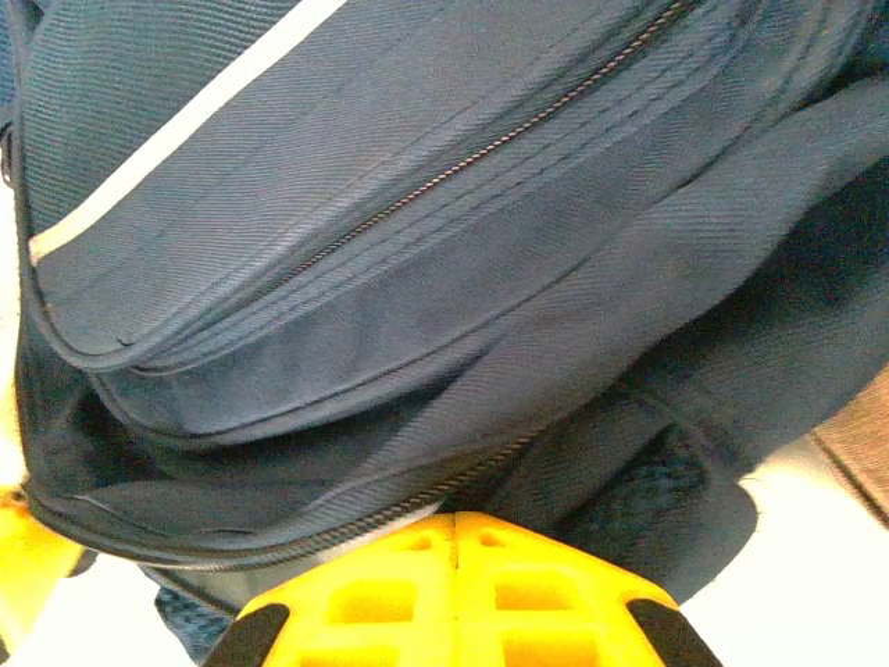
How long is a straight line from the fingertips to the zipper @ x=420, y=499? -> 9mm.
